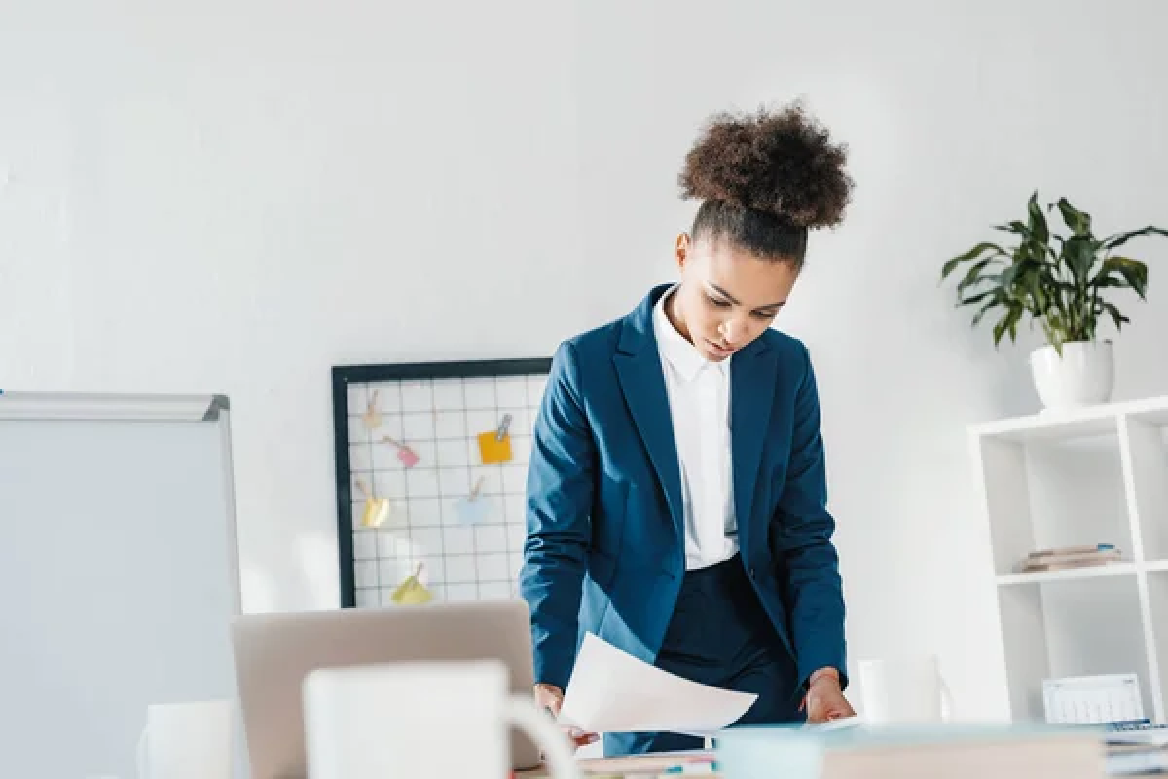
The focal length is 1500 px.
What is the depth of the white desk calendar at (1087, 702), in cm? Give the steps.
Endpoints: (1043, 703), (1141, 696)
Physical span ≈ 21.5 cm
Apparent span = sqrt((1141 - 1043)^2 + (703 - 696)^2) = 98 px
Depth = focal length * physical span / apparent span = 1500 * 21.5 / 98 = 329.1 cm
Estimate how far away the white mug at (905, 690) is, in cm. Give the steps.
Endpoints: (859, 694), (951, 695)
Physical span ≈ 9.3 cm
Apparent span = sqrt((951 - 859)^2 + (695 - 694)^2) = 92 px
Depth = focal length * physical span / apparent span = 1500 * 9.3 / 92 = 151.6 cm
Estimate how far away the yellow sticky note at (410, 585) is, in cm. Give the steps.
Endpoints: (421, 563), (420, 604)
Physical span ≈ 9.3 cm
Apparent span = sqrt((421 - 420)^2 + (604 - 563)^2) = 41 px
Depth = focal length * physical span / apparent span = 1500 * 9.3 / 41 = 340.2 cm
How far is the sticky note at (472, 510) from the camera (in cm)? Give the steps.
Endpoints: (455, 509), (490, 509)
Physical span ≈ 7.9 cm
Apparent span = 490 - 455 = 35 px
Depth = focal length * physical span / apparent span = 1500 * 7.9 / 35 = 338.6 cm
